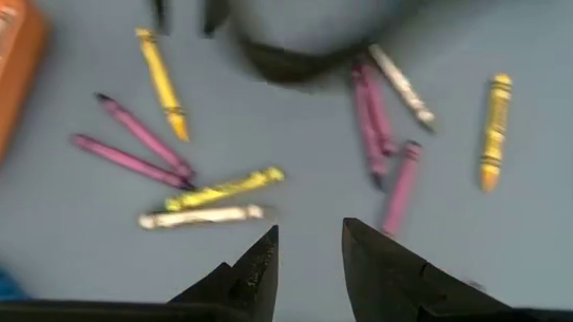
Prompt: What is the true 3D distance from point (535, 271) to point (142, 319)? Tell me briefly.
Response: About 28.9 centimeters, straight-line.

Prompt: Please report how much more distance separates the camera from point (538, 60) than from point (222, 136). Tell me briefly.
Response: Roughly 4.0 centimeters farther from the camera.

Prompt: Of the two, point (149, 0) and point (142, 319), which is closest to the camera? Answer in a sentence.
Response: It looks like point (142, 319) is nearer.

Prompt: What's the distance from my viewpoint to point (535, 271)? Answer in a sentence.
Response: The camera is 24.3 centimeters from point (535, 271).

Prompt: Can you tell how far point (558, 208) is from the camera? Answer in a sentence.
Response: The camera is 25.6 centimeters from point (558, 208).

